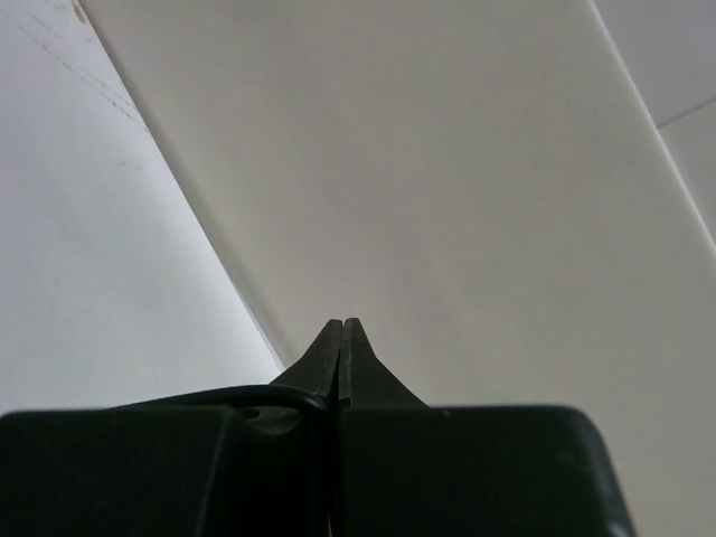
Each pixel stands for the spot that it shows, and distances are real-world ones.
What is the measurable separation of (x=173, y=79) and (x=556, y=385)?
24.71 inches

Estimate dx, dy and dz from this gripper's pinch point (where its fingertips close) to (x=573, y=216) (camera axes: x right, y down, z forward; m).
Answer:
(0.212, -0.073, 0.278)

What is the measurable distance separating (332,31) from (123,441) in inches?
20.41

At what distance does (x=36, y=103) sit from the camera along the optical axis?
540 millimetres

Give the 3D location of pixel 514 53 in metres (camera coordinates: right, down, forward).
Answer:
(0.142, -0.201, 0.404)

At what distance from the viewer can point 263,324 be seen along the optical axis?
26.91 inches

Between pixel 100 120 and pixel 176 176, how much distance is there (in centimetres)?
11.9

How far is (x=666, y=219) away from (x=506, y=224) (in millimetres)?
140

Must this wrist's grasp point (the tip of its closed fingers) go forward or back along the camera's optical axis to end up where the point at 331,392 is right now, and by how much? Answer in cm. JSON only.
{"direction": "back", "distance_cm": 6.3}

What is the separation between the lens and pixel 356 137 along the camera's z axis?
502 millimetres

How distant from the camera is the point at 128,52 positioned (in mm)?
628

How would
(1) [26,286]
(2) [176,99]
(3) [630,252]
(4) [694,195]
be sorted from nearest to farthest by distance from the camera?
(4) [694,195], (3) [630,252], (1) [26,286], (2) [176,99]

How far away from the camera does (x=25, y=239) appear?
1.570ft

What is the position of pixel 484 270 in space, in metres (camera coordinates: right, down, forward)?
(0.137, -0.002, 0.485)

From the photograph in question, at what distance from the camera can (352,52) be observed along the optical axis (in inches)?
18.51

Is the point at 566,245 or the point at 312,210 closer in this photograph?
the point at 566,245

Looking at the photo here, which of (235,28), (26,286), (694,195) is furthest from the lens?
(235,28)

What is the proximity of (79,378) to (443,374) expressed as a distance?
41.6cm

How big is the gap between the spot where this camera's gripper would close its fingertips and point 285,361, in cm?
56.9

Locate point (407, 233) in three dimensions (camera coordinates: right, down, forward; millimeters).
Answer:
(55, -45, 514)

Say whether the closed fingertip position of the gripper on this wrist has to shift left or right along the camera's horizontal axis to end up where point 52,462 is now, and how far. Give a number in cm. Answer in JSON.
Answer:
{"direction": "left", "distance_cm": 1.7}

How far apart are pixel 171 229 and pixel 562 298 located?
0.509 m

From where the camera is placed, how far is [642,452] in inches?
18.58

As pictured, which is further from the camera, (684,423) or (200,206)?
(200,206)

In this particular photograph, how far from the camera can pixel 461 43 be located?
420mm

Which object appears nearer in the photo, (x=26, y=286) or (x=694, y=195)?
(x=694, y=195)

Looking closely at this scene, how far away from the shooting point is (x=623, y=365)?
452 millimetres
